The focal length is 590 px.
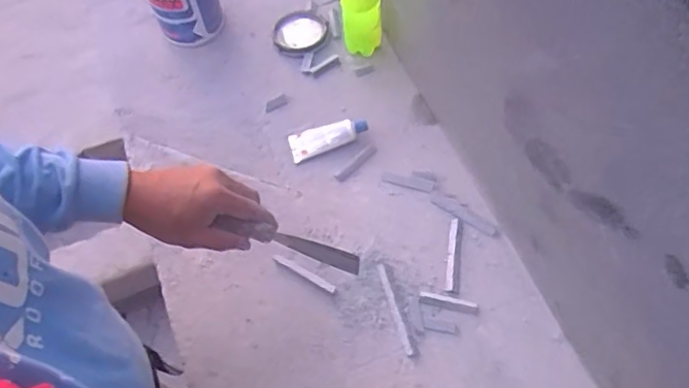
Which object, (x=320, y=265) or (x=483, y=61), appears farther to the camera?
(x=320, y=265)

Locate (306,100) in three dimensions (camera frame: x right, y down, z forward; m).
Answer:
(-0.056, -0.138, 0.881)

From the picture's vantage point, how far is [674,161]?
1.355ft

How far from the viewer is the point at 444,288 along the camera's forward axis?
71.7cm

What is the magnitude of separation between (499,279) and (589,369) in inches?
5.43

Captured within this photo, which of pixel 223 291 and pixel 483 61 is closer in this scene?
pixel 483 61

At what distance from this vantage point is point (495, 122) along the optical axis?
2.215 ft

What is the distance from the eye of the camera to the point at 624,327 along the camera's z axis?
1.852ft

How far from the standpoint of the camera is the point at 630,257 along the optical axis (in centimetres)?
50.8

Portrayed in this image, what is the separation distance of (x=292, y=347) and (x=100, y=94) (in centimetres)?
140.2

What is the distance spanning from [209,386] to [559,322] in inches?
16.17

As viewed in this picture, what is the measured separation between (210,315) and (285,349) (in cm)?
10.5

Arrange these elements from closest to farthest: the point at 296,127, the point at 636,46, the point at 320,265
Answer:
the point at 636,46
the point at 320,265
the point at 296,127

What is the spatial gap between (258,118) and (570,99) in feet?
1.60

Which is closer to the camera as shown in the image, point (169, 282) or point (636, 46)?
point (636, 46)

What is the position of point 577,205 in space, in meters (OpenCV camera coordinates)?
(0.219, 0.011, 0.559)

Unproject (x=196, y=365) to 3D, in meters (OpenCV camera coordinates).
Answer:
(-0.175, 0.203, 0.701)

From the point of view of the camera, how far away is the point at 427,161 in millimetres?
810

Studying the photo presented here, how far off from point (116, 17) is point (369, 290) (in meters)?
0.68

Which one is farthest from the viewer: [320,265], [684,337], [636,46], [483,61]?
[320,265]

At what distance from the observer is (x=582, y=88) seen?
493 millimetres

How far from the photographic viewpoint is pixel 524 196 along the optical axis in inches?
26.08

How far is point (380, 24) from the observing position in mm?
873
